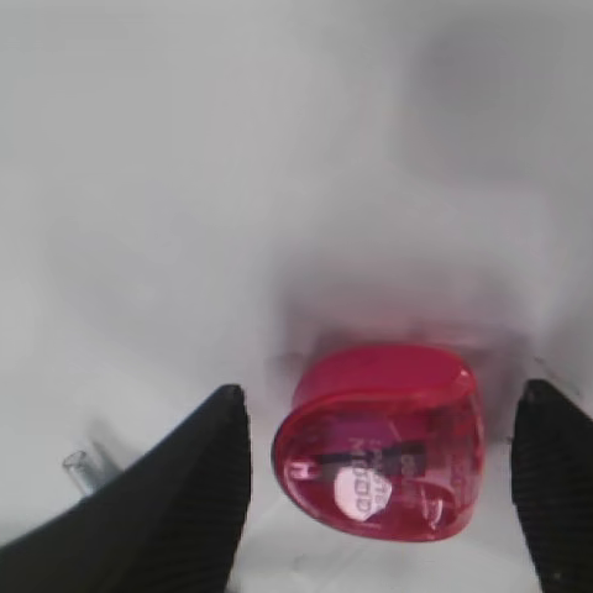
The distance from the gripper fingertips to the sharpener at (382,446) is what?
11 mm
